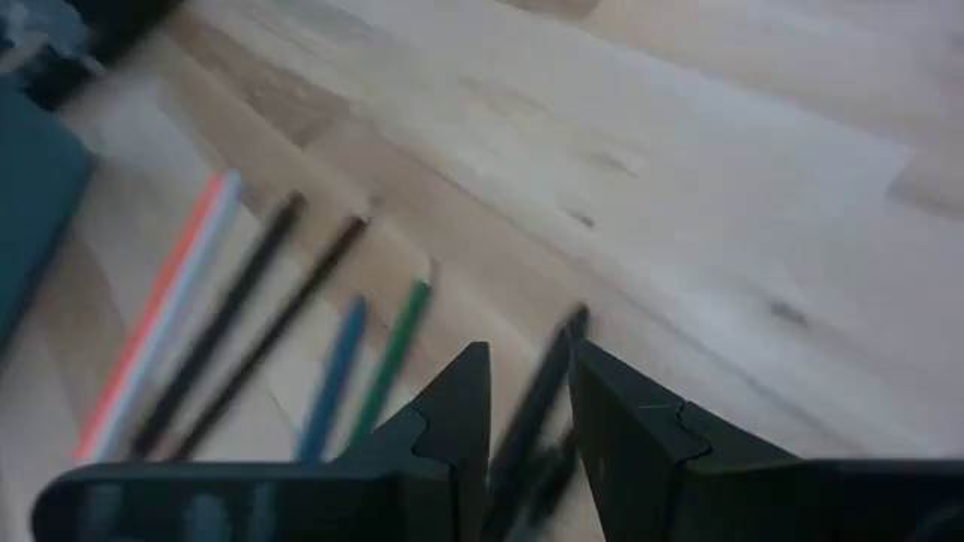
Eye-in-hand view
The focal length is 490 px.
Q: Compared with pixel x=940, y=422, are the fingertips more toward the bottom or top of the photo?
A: Top
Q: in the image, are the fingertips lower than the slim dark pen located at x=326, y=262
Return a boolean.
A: True
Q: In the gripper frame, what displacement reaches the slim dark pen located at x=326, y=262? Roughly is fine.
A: Left: 8 centimetres, down: 2 centimetres, forward: 12 centimetres
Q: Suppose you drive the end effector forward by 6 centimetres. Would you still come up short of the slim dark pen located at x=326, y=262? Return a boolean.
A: True
